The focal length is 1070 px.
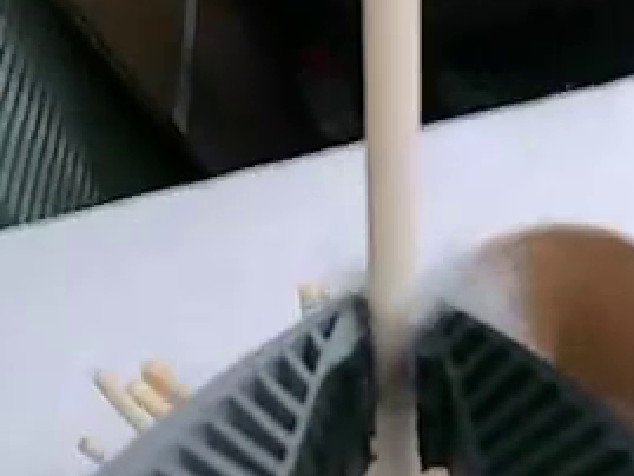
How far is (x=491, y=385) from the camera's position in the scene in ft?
0.395

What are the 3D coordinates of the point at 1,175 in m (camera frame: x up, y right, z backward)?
(0.061, -0.298, -1.054)

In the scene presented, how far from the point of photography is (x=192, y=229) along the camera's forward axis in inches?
21.19

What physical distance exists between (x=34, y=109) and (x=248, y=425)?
1.041m

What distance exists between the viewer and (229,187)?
546 millimetres

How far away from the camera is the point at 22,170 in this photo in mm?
1082

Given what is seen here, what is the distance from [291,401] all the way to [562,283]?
0.189m

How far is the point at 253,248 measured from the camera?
52.3 centimetres

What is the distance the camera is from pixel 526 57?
816 mm

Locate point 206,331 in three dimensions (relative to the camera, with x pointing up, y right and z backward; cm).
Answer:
(-4.2, -5.0, -50.7)

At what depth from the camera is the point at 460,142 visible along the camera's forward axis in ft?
1.712

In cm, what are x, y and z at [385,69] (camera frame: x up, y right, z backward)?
(2.1, 0.8, -13.1)

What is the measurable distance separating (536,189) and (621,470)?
40.1 centimetres

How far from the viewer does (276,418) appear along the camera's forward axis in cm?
11.6

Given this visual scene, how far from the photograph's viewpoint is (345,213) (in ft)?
1.707
